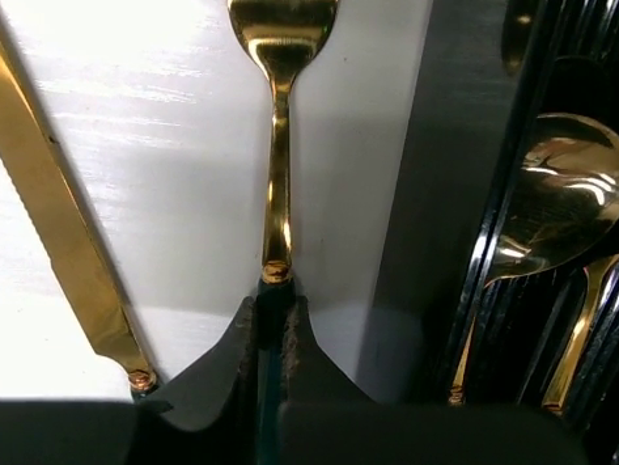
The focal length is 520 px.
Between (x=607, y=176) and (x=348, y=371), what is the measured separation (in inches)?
3.63

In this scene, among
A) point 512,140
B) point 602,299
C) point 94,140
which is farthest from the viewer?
point 602,299

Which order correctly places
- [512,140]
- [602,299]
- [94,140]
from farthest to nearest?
[602,299] → [94,140] → [512,140]

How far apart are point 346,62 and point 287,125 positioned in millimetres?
20

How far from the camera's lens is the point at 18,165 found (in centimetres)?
12.2

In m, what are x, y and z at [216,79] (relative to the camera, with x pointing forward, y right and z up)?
(0.119, -0.021, 0.035)

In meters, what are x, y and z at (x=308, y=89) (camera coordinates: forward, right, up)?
(0.122, 0.000, 0.034)

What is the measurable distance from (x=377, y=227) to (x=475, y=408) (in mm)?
108

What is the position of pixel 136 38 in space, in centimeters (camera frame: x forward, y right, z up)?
(11.3, -3.8, 4.3)

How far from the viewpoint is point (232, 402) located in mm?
76

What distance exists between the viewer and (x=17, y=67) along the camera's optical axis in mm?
113

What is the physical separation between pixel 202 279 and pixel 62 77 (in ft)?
0.202

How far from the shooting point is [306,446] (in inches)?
1.24

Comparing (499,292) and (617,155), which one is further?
(499,292)

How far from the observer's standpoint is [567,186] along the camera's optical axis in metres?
0.107

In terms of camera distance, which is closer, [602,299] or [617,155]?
[617,155]

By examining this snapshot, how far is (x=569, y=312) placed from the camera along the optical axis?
146mm

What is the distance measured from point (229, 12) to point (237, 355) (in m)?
0.071

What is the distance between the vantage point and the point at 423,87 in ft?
0.394

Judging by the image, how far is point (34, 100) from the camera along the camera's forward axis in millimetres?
117

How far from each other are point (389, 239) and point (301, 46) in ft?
0.181

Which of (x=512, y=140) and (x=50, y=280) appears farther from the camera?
(x=50, y=280)

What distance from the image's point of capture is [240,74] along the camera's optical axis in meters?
0.119
